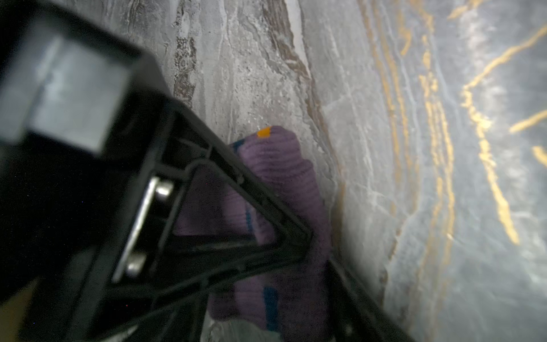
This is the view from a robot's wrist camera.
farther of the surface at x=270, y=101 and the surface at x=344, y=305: the surface at x=270, y=101
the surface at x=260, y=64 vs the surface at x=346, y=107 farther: the surface at x=260, y=64
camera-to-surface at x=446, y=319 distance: 0.07 m
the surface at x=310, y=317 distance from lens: 0.09 m
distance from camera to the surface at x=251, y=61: 0.12 m
